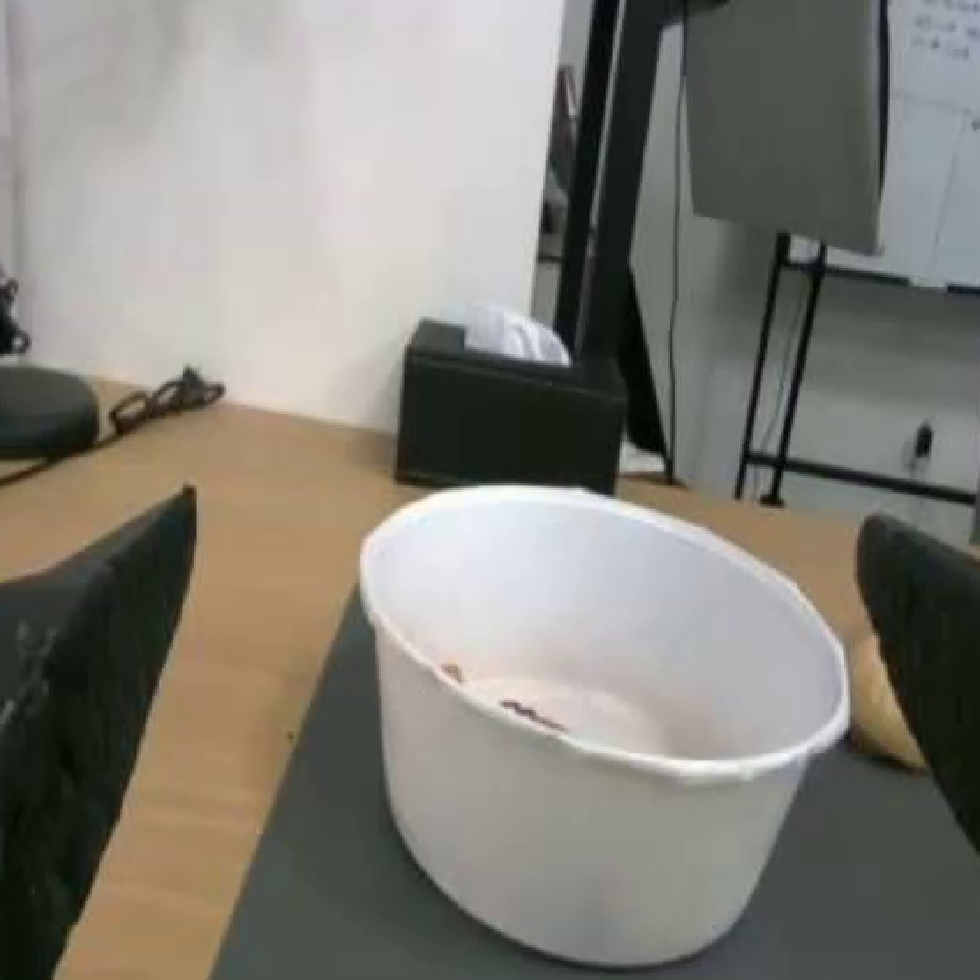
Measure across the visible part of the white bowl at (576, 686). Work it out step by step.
Real size: about 21.2 cm
Opposite edges: (455, 900), (672, 520)
Size in the image = sqrt((672 - 455)^2 + (900 - 520)^2) = 438 px
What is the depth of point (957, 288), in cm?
260.8
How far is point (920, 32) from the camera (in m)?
2.459
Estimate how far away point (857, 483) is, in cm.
290.0
